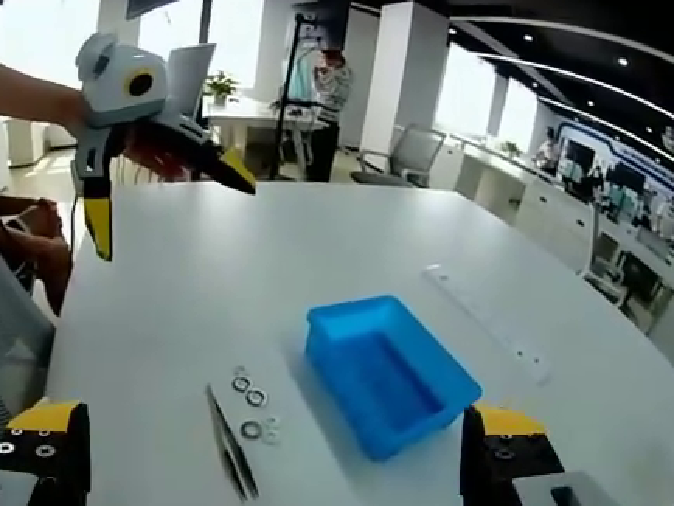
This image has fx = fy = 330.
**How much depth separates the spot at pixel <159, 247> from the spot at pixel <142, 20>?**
2.28 metres

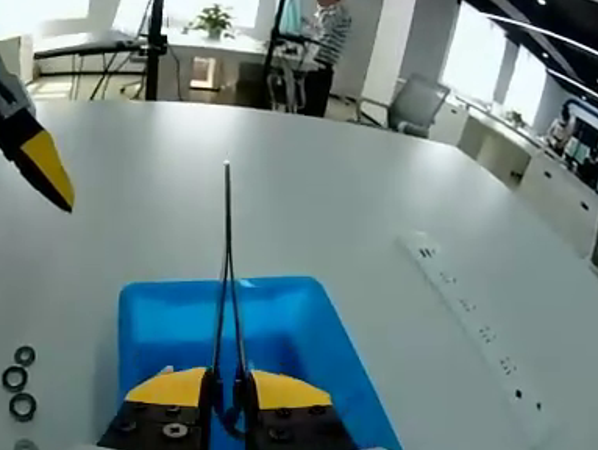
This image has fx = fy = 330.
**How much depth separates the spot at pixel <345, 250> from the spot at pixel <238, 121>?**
0.26 metres

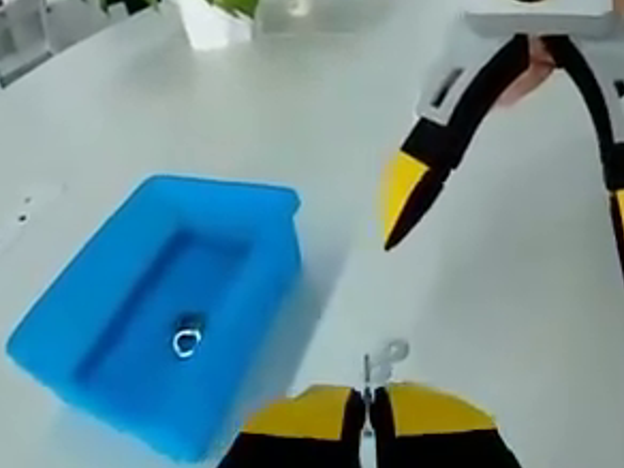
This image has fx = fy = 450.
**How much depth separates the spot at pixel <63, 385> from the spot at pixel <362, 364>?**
0.05 metres

